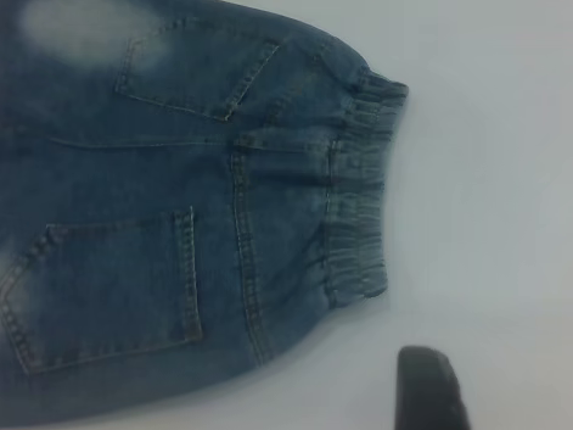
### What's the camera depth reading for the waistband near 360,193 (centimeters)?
54.1 centimetres

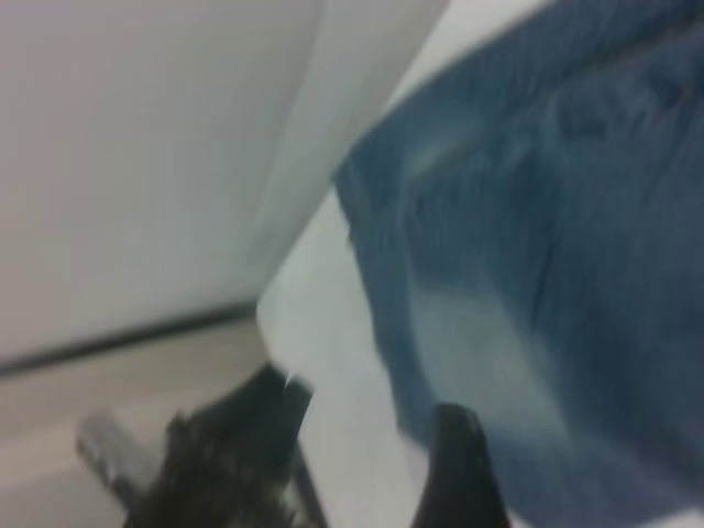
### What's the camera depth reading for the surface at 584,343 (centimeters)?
31.2 centimetres

